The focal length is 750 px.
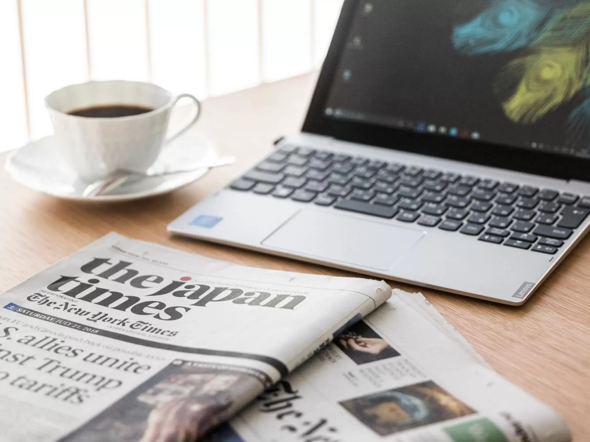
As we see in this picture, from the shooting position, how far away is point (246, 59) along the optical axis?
211 cm

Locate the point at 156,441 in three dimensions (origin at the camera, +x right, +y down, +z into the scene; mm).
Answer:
(-75, 119, 407)

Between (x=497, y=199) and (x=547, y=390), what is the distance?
262mm

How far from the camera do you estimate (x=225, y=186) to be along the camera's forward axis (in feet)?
2.58

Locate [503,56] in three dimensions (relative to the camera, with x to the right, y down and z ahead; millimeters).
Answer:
(218, -173, 790)

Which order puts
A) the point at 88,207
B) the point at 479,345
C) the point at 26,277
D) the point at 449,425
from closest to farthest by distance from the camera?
the point at 449,425
the point at 479,345
the point at 26,277
the point at 88,207

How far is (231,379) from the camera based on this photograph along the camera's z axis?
0.45m

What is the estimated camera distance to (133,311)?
555 millimetres

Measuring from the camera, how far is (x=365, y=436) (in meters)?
0.42

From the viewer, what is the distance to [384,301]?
0.56 metres

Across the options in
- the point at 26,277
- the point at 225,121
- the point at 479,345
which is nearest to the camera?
the point at 479,345

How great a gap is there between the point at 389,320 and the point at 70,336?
0.74 feet

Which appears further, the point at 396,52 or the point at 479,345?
the point at 396,52

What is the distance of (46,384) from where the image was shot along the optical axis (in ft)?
1.52

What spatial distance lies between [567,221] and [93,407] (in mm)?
443

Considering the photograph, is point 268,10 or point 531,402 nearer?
point 531,402

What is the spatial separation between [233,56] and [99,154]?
1.39 meters

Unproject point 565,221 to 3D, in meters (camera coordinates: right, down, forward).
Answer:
(0.24, 0.00, 0.67)

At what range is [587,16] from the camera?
2.50ft

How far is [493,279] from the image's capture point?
0.60 m

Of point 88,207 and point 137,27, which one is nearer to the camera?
point 88,207

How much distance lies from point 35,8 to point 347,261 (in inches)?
54.6

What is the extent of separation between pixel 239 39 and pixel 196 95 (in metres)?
0.21
